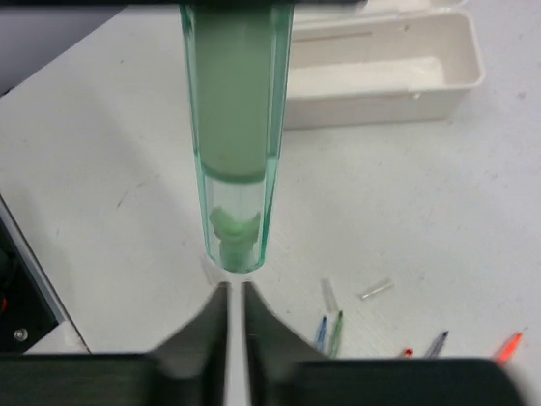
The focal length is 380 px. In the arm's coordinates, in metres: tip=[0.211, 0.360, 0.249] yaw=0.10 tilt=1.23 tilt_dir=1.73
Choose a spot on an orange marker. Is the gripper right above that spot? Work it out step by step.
Orange marker: pixel (507, 350)
Where the gripper would land: (235, 283)
Error right in the picture ≈ 0.205 m
Error up in the picture ≈ -0.014 m
Picture right, in the arm's axes = (cos(yaw), sin(yaw)) = (cos(0.10), sin(0.10)) = (0.995, 0.100)
Picture up, in the arm's axes = (-sin(yaw), cos(yaw)) = (-0.100, 0.995)
Move = error right × picture right + error up × picture up = 0.205 × (0.995, 0.100) + (-0.014) × (-0.100, 0.995) = (0.205, 0.007) m
Goal = tip + move = (0.211, 0.360) + (0.205, 0.007) = (0.416, 0.367) m
Distance to move = √(0.205² + 0.007²) = 0.205 m
Lined up (within 0.02 m)? 0.205 ≥ 0.02, so no
